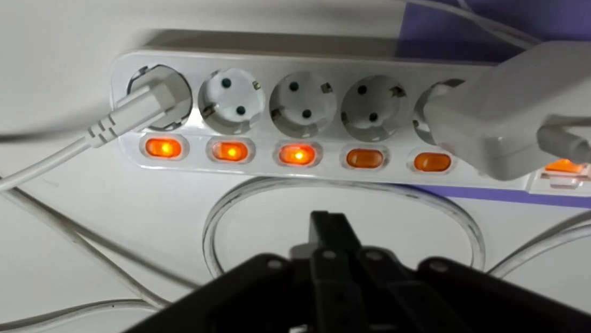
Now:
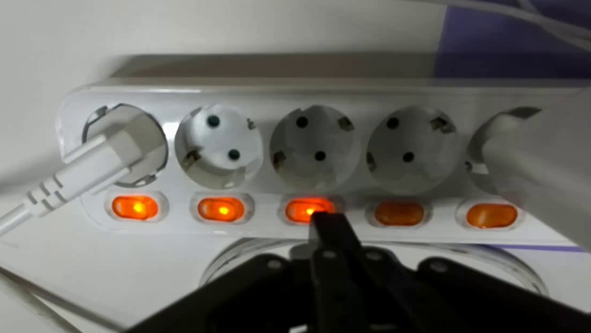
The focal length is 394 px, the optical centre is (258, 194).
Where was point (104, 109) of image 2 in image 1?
[145, 68]
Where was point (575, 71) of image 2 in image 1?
[499, 57]
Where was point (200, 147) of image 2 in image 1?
[215, 103]
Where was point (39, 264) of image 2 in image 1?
[74, 201]
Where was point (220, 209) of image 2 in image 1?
[229, 151]
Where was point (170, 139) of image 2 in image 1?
[194, 94]
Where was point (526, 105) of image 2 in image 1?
[455, 78]
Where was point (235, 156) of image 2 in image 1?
[242, 111]
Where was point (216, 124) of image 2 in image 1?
[228, 85]
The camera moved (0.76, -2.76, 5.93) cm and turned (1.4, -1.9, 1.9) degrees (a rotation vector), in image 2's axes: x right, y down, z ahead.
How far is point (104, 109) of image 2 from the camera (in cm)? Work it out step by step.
Match in image 1: (145, 68)
Lens distortion: small
Corrected for the turn = (145, 68) rotated by (-1.4, 1.9, -1.9) degrees = (156, 83)
Shift in x = 156 − 104 = 52 px
Pixels from centre = 156 − 258 = -102 px
Depth = (focal length × move right − pixels from centre × move ahead) ÷ shift = (394 × 0.76 − (-102) × 5.93) ÷ 52 = (299.44 − (-604.86)) ÷ 52 = 904.3 ÷ 52 = 17.4 cm
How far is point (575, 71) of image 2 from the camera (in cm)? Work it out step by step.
Match in image 1: (499, 57)
Lens distortion: small
Corrected for the turn = (499, 57) rotated by (-1.4, 1.9, -1.9) degrees = (511, 57)
Shift in x = 511 − 575 = -64 px
Pixels from centre = 511 − 258 = 253 px
Depth = (focal length × move right − pixels from centre × move ahead) ÷ shift = (394 × 0.76 − 253 × 5.93) ÷ (-64) = (299.44 − 1500.29) ÷ (-64) = -1200.85 ÷ (-64) = 18.8 cm
